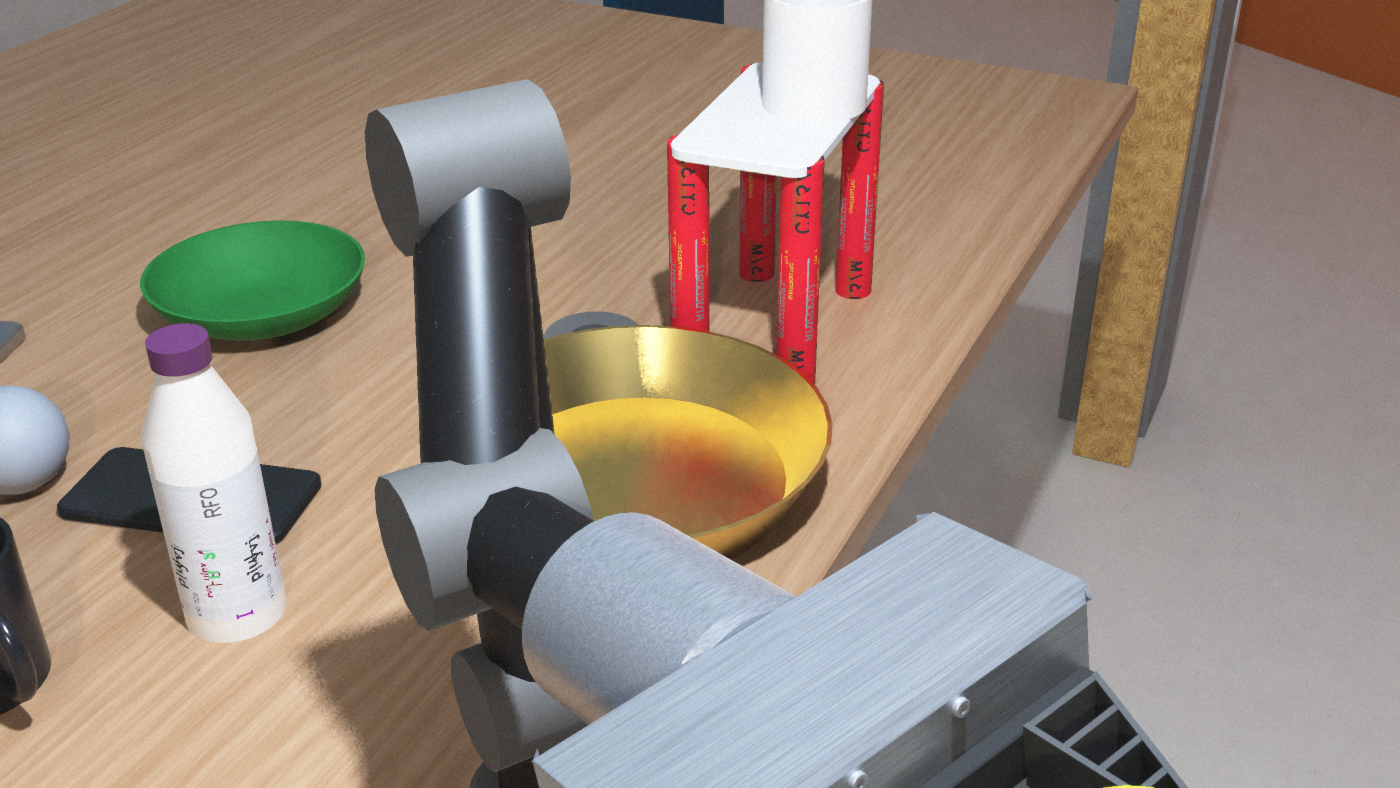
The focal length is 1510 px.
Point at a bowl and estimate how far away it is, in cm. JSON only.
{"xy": [254, 278], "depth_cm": 116.2}
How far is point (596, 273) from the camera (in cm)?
117.9
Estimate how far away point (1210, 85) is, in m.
2.120
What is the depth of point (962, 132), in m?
1.415
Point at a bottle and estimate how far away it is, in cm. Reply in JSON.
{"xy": [209, 492], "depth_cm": 76.6}
